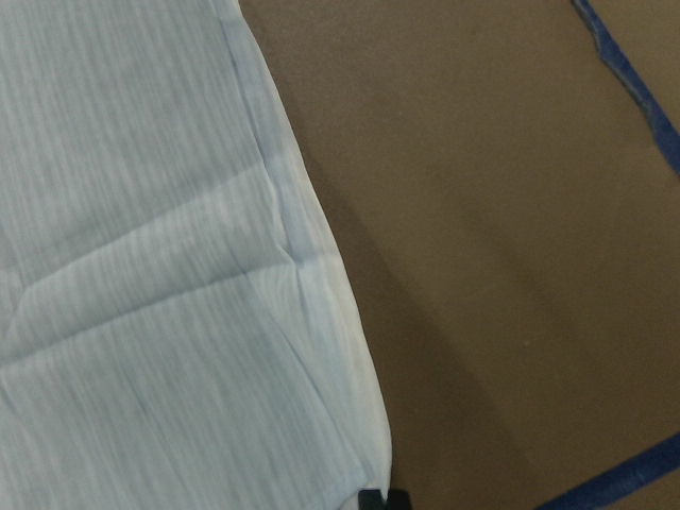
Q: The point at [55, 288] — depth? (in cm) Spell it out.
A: Twenty centimetres
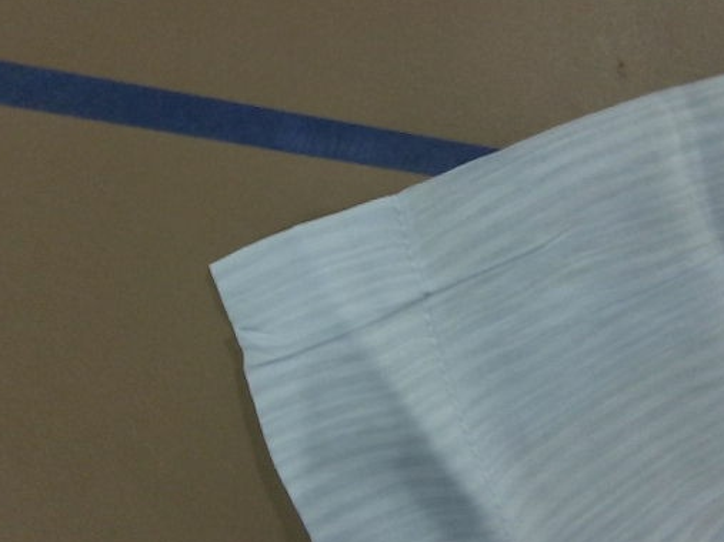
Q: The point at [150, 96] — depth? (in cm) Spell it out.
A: Fifteen centimetres
